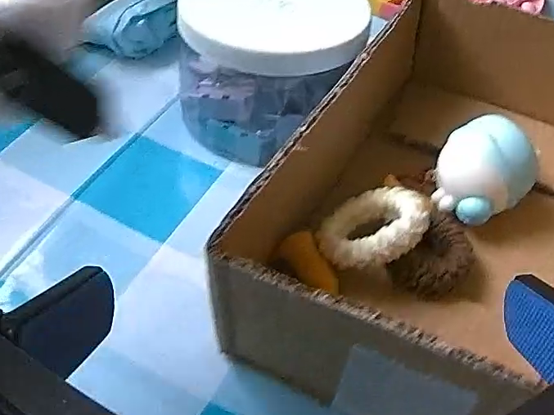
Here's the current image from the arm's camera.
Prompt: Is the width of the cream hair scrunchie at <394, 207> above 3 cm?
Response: Yes.

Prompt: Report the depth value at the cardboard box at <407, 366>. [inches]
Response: Approximately 6.9 in.

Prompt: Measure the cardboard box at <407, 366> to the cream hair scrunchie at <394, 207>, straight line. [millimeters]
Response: Approximately 92 mm.

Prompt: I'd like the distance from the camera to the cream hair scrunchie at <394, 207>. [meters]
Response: Approximately 0.259 m.

